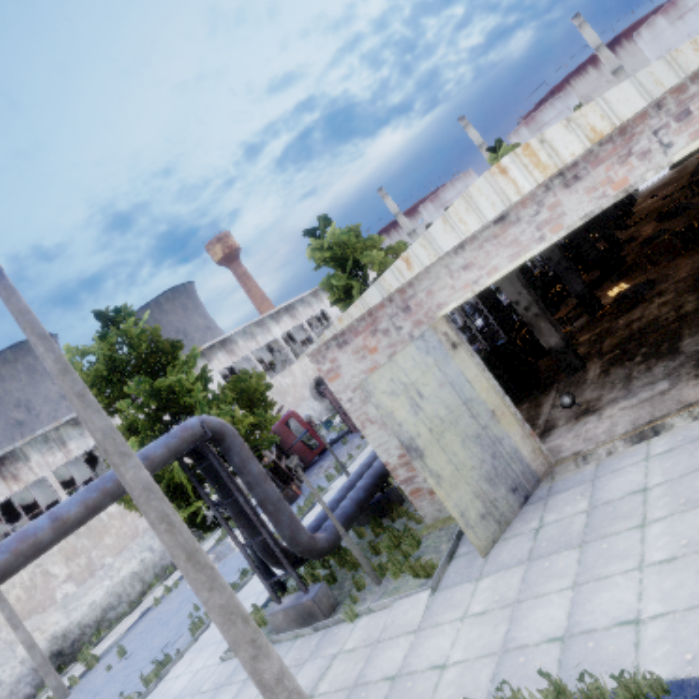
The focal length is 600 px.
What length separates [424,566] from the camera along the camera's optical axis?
12.1m

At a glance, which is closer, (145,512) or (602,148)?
(145,512)

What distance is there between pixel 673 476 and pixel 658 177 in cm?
5305

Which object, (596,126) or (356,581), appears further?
(356,581)

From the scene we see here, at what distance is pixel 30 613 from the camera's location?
26.6 meters

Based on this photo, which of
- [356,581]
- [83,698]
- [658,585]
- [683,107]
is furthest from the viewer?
[83,698]

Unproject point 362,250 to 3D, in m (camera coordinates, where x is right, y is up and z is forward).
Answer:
(0.54, 4.68, 27.81)

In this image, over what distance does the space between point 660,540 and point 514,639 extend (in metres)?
2.45

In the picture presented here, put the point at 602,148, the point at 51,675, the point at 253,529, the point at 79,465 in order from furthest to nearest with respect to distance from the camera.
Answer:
the point at 79,465, the point at 51,675, the point at 253,529, the point at 602,148

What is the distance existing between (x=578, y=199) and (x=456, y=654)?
308 inches

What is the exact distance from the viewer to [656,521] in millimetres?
9171

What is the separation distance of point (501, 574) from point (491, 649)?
5.99ft

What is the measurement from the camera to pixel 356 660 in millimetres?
11077

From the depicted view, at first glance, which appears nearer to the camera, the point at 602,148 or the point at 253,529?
the point at 602,148

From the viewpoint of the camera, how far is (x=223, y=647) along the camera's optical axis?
16.2 m

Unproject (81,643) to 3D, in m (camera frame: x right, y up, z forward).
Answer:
(-12.41, -13.49, 27.61)

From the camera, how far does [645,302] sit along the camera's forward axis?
64.8 ft

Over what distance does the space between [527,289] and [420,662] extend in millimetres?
10977

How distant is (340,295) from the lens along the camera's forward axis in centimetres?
2726

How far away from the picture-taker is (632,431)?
12009 mm

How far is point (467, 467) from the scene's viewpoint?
11706 mm

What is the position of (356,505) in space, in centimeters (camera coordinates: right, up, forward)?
(15, -405, 1604)

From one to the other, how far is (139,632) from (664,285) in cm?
2335
